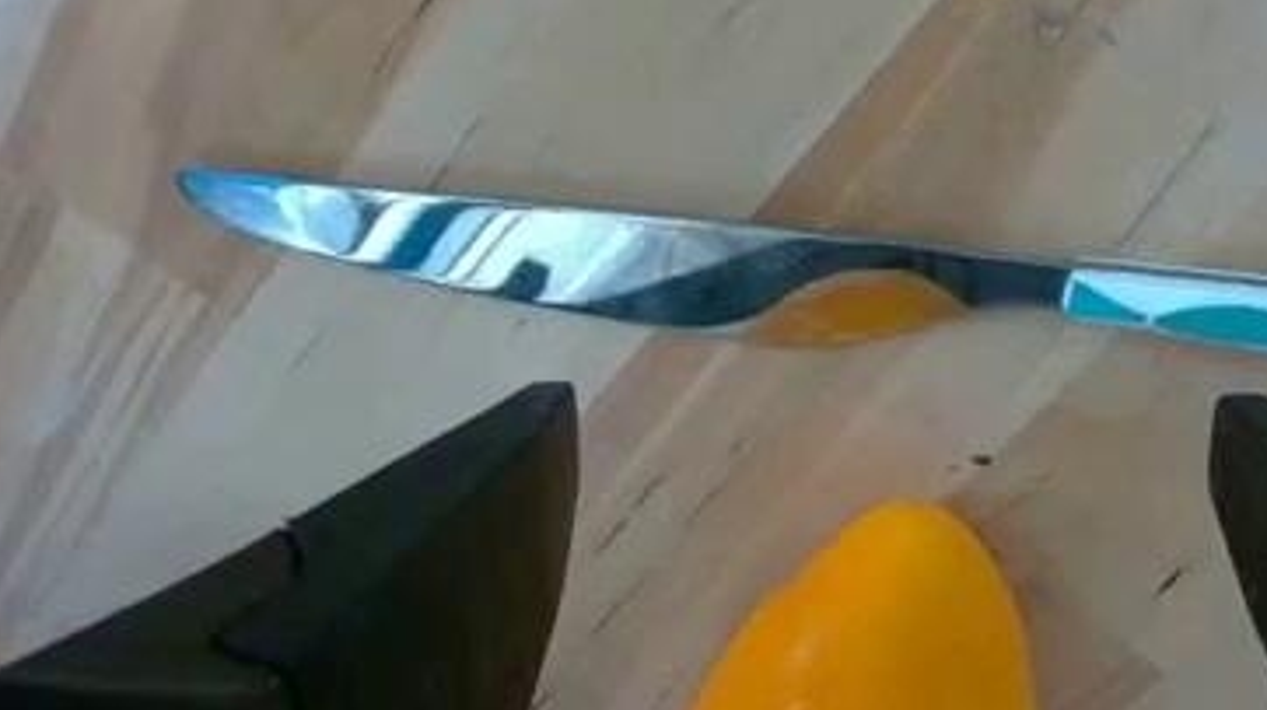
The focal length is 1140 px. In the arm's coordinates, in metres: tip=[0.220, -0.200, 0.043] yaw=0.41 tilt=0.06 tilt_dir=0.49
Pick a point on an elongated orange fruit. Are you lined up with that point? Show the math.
Elongated orange fruit: at (848, 690)
Going straight down, the gripper lands at: (856, 284)
Offset right in the picture ≈ -0.004 m
Offset up in the picture ≈ -0.034 m
Picture right, in the arm's axes = (cos(yaw), sin(yaw)) = (cos(0.41), sin(0.41)) = (0.917, 0.399)
Picture up, in the arm's axes = (-sin(yaw), cos(yaw)) = (-0.399, 0.917)
Move = offset right × picture right + offset up × picture up = -0.004 × (0.917, 0.399) + (-0.034) × (-0.399, 0.917) = (0.010, -0.033) m
New position = tip + move = (0.220, -0.200) + (0.010, -0.033) = (0.230, -0.233) m
Distance to move = √(0.010² + (-0.033)²) = 0.034 m
Lined up (within 0.02 m)? 0.034 ≥ 0.02, so no
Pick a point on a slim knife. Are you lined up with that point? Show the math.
Slim knife: at (1069, 292)
Going straight down, the gripper lands at: (856, 284)
Offset right in the picture ≈ 0.026 m
Offset up in the picture ≈ 0.001 m
Picture right, in the arm's axes = (cos(yaw), sin(yaw)) = (cos(0.41), sin(0.41)) = (0.917, 0.399)
Picture up, in the arm's axes = (-sin(yaw), cos(yaw)) = (-0.399, 0.917)
Move = offset right × picture right + offset up × picture up = 0.026 × (0.917, 0.399) + 0.001 × (-0.399, 0.917) = (0.023, 0.011) m
New position = tip + move = (0.220, -0.200) + (0.023, 0.011) = (0.243, -0.189) m
Distance to move = √(0.023² + 0.011²) = 0.025 m
Lined up (within 0.02 m)? 0.025 ≥ 0.02, so no
